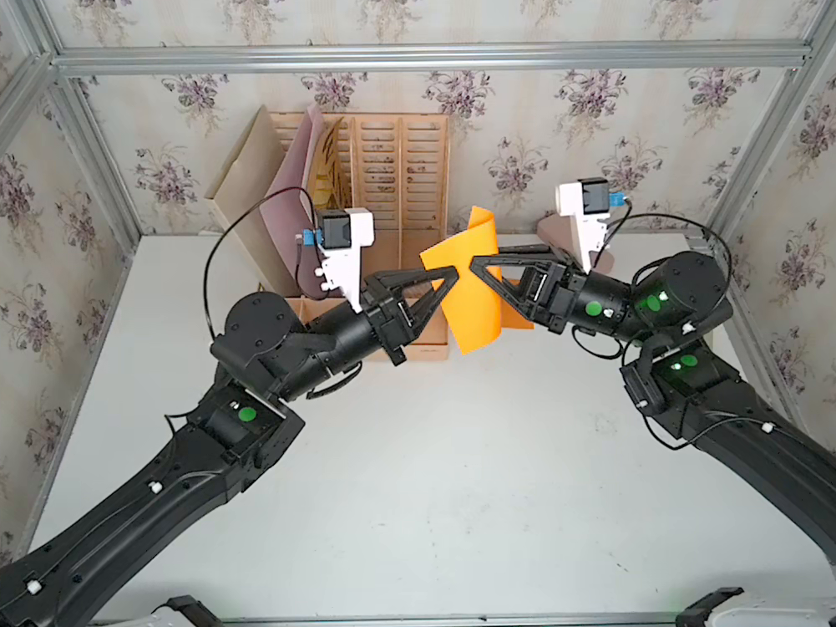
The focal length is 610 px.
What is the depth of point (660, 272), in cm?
53.8
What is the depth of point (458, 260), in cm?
60.2
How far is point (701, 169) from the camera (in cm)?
117.4
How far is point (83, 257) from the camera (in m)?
1.098
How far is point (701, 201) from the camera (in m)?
1.234
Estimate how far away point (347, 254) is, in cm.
55.2
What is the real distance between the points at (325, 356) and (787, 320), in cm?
90.1
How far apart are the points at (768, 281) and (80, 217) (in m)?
1.251
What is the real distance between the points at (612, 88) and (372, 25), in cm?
42.4
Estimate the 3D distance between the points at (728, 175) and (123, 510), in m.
1.171
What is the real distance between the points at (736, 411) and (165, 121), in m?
0.992
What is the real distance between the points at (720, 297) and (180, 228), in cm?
103.3
